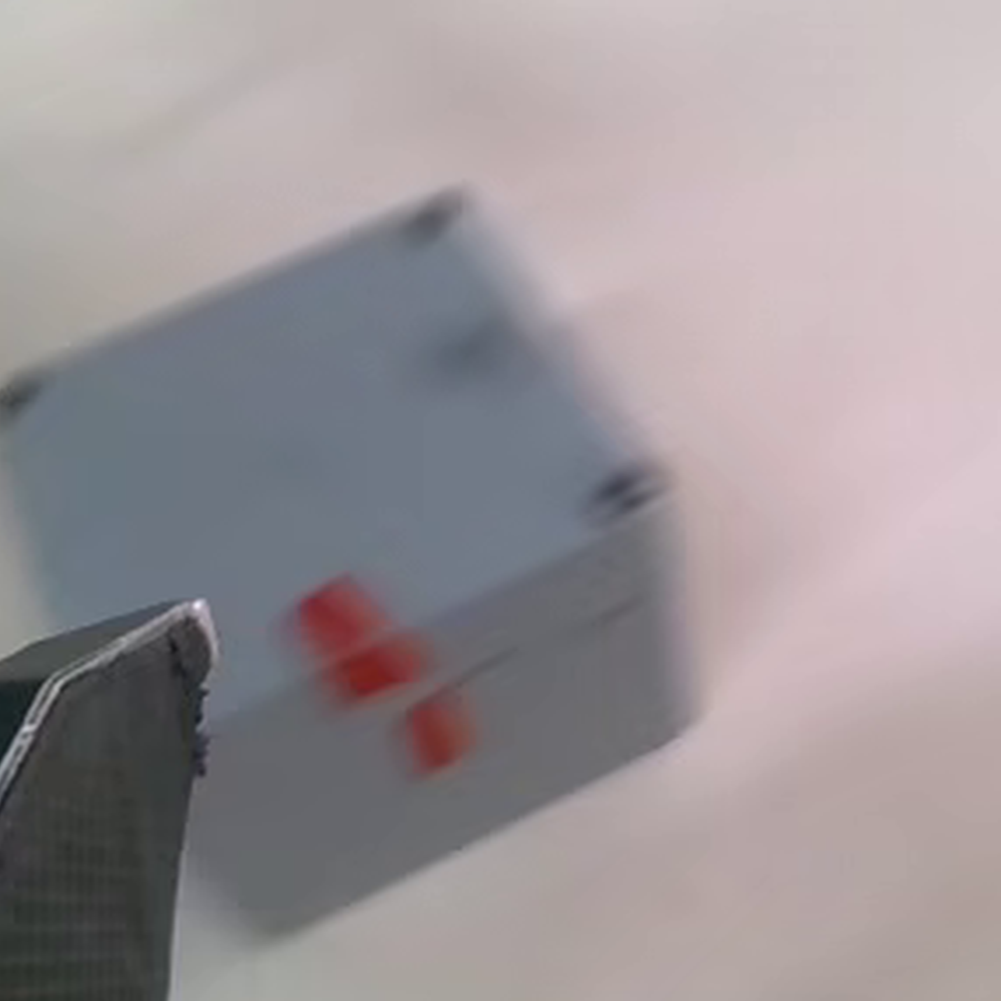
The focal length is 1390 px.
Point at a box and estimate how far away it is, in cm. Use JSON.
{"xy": [348, 551], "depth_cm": 17.0}
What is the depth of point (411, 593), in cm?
16.5
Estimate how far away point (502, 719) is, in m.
0.186
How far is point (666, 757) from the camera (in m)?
0.212
